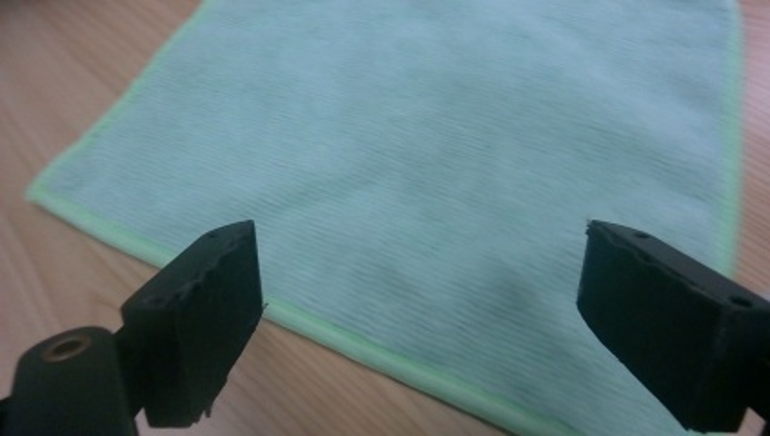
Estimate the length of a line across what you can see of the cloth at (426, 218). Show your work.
Actual span ≈ 25.2 cm
Opposite edges: (66, 218), (738, 218)
Span in the image = 738 − 66 = 672 px
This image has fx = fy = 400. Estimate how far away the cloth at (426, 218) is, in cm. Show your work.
Distance from the camera = focal length × actual span ÷ span in the image = 400 × 25.2 ÷ 672 = 15.0 cm
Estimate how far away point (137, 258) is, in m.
0.148
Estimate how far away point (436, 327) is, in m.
0.128
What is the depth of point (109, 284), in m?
0.144
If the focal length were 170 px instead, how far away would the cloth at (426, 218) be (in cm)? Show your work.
Distance from the camera = focal length × actual span ÷ span in the image = 170 × 25.2 ÷ 672 = 6.4 cm
